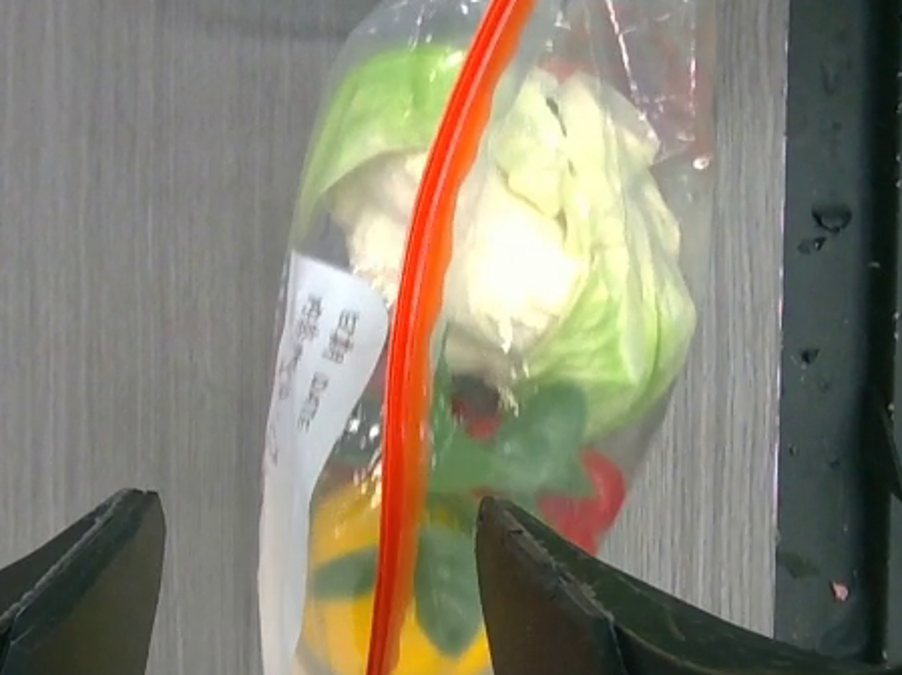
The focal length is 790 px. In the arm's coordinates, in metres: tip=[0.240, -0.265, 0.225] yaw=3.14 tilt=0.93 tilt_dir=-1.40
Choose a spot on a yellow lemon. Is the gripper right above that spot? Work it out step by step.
Yellow lemon: at (344, 523)
Where the gripper would land: (362, 497)
Gap right in the image ≈ -0.005 m
Gap up in the image ≈ -0.006 m
Image right, in the arm's axes = (cos(yaw), sin(yaw)) = (cos(3.14), sin(3.14)) = (-1.000, 0.002)
Image up, in the arm's axes = (-sin(yaw), cos(yaw)) = (-0.002, -1.000)
Move = gap right × image right + gap up × image up = -0.005 × (-1.000, 0.002) + (-0.006) × (-0.002, -1.000) = (0.005, 0.006) m
Goal = tip + move = (0.240, -0.265) + (0.005, 0.006) = (0.245, -0.259) m
Distance to move = √(0.005² + 0.006²) = 0.008 m
Lined up (within 0.02 m)? 0.008 < 0.02, so yes
